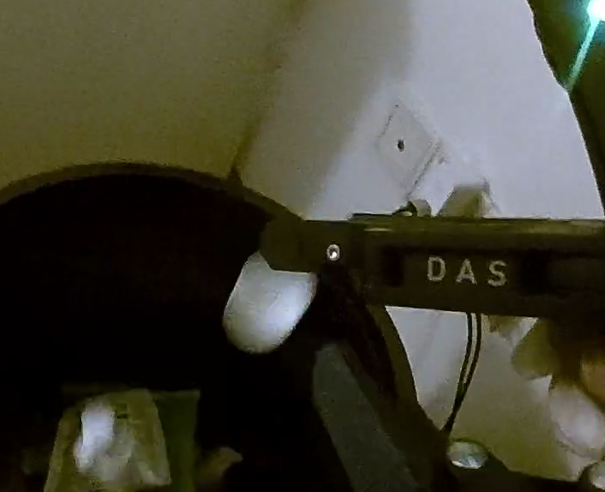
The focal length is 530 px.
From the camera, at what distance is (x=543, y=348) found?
0.533ft

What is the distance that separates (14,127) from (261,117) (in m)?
0.38

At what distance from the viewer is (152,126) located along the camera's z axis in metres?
0.73

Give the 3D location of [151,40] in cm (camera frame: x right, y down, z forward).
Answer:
(-18.0, -25.8, 60.7)

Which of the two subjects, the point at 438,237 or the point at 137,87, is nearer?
the point at 438,237

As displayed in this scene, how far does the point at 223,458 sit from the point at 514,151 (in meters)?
0.38

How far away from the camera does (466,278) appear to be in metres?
0.13

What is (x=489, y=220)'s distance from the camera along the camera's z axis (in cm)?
13.3

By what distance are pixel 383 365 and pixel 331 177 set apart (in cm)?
45.0

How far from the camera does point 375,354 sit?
0.965 feet

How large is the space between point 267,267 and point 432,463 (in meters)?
0.13

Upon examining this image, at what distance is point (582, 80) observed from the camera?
0.407 ft

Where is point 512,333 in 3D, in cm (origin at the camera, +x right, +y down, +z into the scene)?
(20.9, 8.4, 48.5)

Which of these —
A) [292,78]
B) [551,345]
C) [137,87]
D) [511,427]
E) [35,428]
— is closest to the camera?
[551,345]

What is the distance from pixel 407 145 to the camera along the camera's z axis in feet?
1.91

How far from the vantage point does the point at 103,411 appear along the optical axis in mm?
386

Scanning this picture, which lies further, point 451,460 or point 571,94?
point 571,94

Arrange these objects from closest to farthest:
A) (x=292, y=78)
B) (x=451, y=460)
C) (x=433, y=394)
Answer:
(x=451, y=460) → (x=433, y=394) → (x=292, y=78)

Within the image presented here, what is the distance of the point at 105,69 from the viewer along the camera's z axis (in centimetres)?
61.0

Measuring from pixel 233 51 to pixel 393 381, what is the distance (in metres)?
0.55

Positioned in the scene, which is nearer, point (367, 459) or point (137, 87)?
point (367, 459)

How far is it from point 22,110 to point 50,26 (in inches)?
5.19

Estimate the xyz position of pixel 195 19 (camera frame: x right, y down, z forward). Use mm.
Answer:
(-123, -286, 613)
